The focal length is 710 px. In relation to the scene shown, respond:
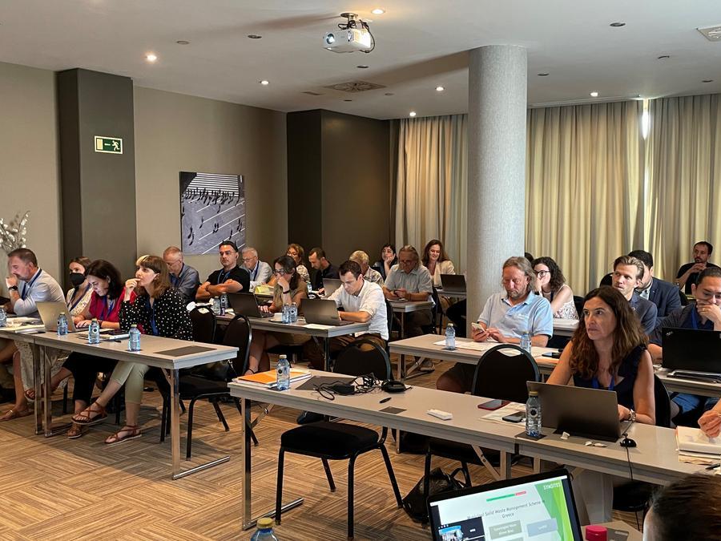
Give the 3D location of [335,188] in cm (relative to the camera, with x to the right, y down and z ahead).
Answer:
(-39, -126, 1100)

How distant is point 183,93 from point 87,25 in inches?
131

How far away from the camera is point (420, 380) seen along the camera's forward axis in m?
7.39

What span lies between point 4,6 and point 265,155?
208 inches

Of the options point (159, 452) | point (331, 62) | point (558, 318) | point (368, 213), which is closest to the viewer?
point (159, 452)

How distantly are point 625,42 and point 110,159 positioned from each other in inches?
222

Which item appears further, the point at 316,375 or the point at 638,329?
the point at 316,375

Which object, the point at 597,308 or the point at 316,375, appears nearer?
the point at 597,308

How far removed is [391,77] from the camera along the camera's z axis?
8.42 meters

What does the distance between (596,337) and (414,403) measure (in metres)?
0.93

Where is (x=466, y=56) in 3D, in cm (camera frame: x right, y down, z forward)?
(109, -220, 732)

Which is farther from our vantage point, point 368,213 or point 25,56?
point 368,213

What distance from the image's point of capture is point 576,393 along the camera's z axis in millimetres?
2847

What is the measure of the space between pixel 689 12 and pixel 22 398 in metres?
6.45

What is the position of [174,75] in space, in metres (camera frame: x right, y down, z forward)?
(-2.16, -2.26, 8.33)

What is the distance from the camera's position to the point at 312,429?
12.8 feet

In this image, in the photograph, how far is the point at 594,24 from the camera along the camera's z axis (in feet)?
19.8

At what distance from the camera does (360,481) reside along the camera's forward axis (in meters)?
4.60

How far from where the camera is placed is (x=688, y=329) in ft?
13.9

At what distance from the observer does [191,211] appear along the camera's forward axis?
9635 mm

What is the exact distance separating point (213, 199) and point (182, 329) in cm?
454

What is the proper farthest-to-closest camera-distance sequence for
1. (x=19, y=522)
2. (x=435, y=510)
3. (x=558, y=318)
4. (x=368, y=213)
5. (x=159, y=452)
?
1. (x=368, y=213)
2. (x=558, y=318)
3. (x=159, y=452)
4. (x=19, y=522)
5. (x=435, y=510)

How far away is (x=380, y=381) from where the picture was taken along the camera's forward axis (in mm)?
3991
